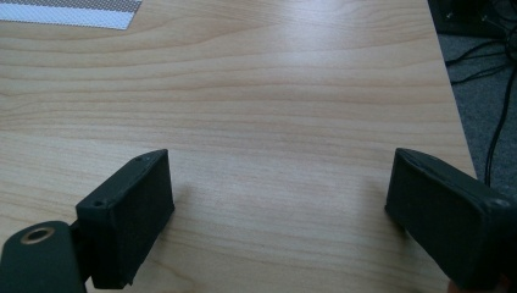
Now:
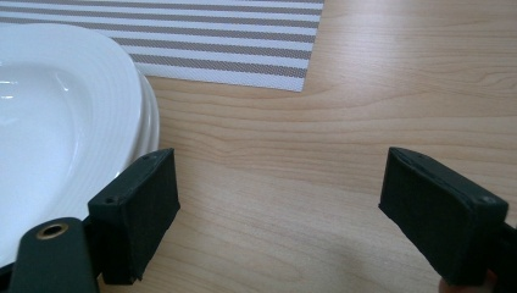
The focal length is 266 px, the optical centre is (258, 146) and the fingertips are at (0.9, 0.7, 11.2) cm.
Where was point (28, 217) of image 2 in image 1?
out of view
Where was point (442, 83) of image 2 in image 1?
[294, 13]
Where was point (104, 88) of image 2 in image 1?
out of view
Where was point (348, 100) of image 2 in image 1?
[180, 37]
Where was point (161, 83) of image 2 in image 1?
out of view
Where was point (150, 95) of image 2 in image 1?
out of view
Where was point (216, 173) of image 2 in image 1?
out of view
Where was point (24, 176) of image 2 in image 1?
out of view
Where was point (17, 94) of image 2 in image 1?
out of view
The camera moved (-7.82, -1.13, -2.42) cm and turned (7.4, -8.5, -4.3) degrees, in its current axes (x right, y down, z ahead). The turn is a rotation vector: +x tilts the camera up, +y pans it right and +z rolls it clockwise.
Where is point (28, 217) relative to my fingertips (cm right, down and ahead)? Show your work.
Match in image 1: out of view, so can't triangulate
Depth ≈ 13.6 cm
Right of the camera ≈ -11.9 cm
Down from the camera ≈ 3.7 cm
Offset = (right, down, depth) - fingertips = (-11.9, 3.7, 13.6) - (0.9, 0.7, 11.2) = (-12.8, 3.0, 2.4) cm
Between the fingers? no
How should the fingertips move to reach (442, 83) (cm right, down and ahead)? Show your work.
Match in image 1: (294, 13)
Lens distortion: small
Without the rotation = (294, 13) rotated by (-7.4, 8.5, 4.3) degrees = (341, 54)
Disparity in x = 341 - 442 = -101 px
Pixels from centre = 341 - 258 = 83 px
Depth = (focal length × move right - pixels from centre × move ahead) / disparity = (266 × (-7.82) - 83 × (-2.42)) / (-101) = (-2080.12 - (-200.86)) / (-101) = -1879.26 / (-101) = 18.6 cm
Right of the camera = (x - centre x) × depth / focal length = (442 - 258) × 18.6 / 266 = 12.9 cm
Down from the camera = (y - centre y) × depth / focal length = (83 - 146) × 18.6 / 266 = -4.4 cm
Offset = (right, down, depth) - fingertips = (12.9, -4.4, 18.6) - (0.9, 0.7, 11.2) = (12.0, -5.1, 7.4) cm
Between the fingers? no
